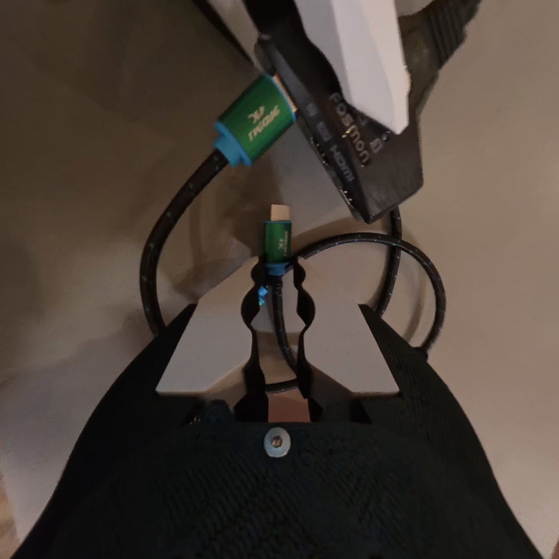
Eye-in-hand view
The segment joining the beige table at (76, 197) and the surface at (406, 39) has a length of 17.8 centimetres.
The camera depth at the surface at (39, 297) is 14.5 centimetres.
Between the surface at (544, 434) and the beige table at (76, 197), the more distant from the lens is the surface at (544, 434).
Of the surface at (130, 498) and the surface at (352, 279), the one sitting further away is the surface at (352, 279).
From the camera's viewpoint, the closer of the surface at (406, 39) and the surface at (6, 111) is the surface at (406, 39).
In this image, the depth of the surface at (266, 71) is roughly 9.1 centimetres.
